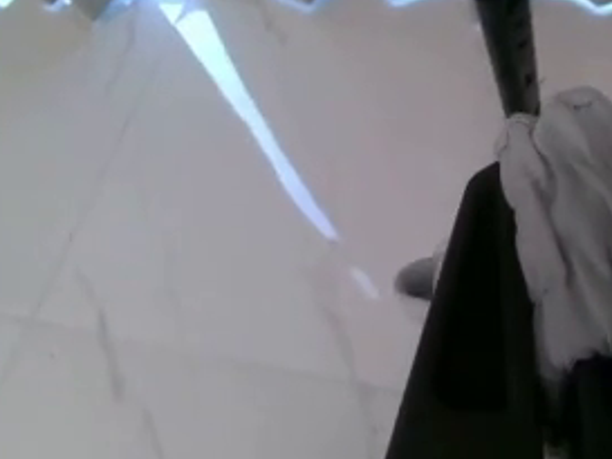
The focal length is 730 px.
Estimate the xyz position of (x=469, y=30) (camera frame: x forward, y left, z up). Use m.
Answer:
(1.436, -0.332, 0.407)

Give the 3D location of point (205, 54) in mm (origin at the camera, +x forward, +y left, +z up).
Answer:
(1648, 208, 381)

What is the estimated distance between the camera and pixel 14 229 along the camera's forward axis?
1.63 meters

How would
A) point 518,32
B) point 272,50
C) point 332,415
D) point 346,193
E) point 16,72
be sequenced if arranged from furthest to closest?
point 16,72 > point 272,50 > point 346,193 > point 332,415 > point 518,32

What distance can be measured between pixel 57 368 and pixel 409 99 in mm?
817

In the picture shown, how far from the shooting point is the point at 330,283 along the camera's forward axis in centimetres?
132.2

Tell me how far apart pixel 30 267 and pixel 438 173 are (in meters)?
0.82

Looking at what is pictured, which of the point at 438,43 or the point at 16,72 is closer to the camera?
the point at 438,43

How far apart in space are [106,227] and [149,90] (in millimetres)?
320

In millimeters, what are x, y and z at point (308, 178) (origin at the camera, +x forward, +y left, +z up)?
(1430, -11, 100)

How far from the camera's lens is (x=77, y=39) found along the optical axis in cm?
180.1

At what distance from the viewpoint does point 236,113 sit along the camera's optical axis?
1555 millimetres

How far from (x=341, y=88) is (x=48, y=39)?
2.483 feet

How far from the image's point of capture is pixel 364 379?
4.025 feet

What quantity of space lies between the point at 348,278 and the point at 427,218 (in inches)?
6.96

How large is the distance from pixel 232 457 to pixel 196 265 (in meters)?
0.37

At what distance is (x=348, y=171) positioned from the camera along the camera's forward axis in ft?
4.62

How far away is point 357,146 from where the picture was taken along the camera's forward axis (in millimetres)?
1421

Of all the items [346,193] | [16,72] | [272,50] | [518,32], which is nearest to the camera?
[518,32]

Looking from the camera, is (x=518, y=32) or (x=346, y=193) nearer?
(x=518, y=32)

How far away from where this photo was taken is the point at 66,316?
1.49 meters

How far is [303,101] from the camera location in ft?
4.95

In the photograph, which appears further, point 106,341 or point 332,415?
point 106,341
